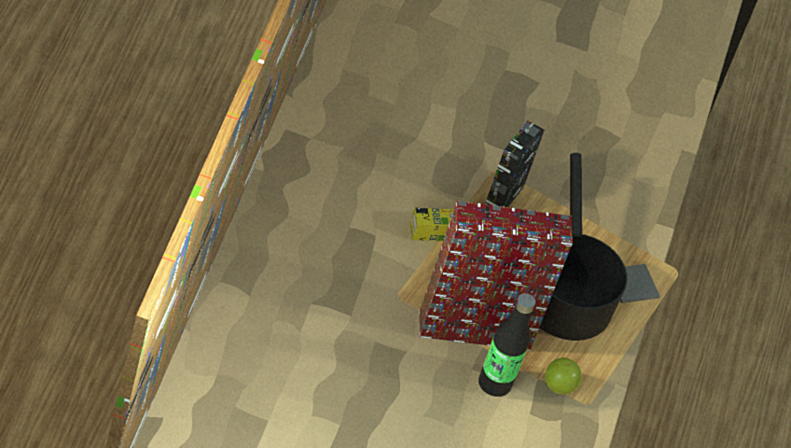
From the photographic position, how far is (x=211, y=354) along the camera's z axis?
529.3cm

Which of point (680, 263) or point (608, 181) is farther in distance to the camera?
point (680, 263)

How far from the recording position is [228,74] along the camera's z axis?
7.013 metres

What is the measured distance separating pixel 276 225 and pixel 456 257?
41.2 centimetres

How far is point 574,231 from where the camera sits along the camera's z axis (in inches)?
217.16

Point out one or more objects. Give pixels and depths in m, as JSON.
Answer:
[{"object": "bottle", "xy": [507, 349], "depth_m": 5.263}, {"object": "box", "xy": [515, 165], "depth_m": 5.523}]

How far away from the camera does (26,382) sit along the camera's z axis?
6.351 m

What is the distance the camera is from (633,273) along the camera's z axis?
560.0 cm

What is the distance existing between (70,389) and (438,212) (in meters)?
1.160

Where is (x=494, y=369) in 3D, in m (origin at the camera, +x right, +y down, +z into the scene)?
(0.169, 0.247, 5.311)

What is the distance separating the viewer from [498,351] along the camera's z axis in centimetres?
527.9

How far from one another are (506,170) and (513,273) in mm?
319

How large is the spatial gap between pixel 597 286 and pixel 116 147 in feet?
5.243

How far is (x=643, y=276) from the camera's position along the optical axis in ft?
18.368

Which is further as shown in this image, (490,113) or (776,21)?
(776,21)

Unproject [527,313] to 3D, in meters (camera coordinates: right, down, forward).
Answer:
(0.221, 0.149, 5.211)

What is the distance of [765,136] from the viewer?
284.90 inches

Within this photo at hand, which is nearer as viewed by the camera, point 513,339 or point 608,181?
point 513,339
